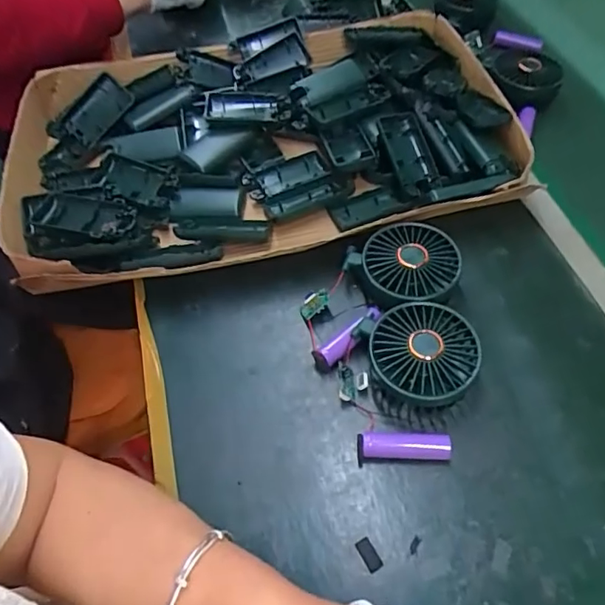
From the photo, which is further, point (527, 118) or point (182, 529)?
point (527, 118)

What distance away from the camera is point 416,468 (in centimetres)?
40.1

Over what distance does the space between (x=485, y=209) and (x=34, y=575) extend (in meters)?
0.496

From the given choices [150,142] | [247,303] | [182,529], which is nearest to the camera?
[182,529]

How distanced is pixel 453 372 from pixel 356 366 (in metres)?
0.084

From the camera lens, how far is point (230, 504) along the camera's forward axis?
0.396 meters

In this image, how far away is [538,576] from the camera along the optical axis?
1.142 feet

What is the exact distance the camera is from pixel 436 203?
0.486m

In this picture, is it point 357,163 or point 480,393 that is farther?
point 357,163

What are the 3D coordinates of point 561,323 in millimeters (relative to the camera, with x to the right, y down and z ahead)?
(230, 19, 453)

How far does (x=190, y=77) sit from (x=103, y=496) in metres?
0.498

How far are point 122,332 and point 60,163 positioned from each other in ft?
0.679

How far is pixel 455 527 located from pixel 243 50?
0.577m

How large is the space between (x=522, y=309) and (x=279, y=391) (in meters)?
0.232

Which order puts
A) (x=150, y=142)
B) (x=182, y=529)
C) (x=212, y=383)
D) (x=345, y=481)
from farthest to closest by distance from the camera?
(x=150, y=142), (x=212, y=383), (x=345, y=481), (x=182, y=529)

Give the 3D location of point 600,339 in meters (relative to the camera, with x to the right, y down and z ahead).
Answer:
(0.257, 0.032, 0.438)

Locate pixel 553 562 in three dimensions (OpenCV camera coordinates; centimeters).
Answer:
(17.3, 17.9, 35.3)

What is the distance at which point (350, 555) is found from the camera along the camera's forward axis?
1.206ft

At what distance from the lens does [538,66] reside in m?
0.626

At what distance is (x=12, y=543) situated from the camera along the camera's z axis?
0.340 meters

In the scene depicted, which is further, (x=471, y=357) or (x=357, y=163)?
(x=357, y=163)

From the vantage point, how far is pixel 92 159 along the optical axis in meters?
0.594

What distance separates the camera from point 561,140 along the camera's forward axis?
2.248 feet
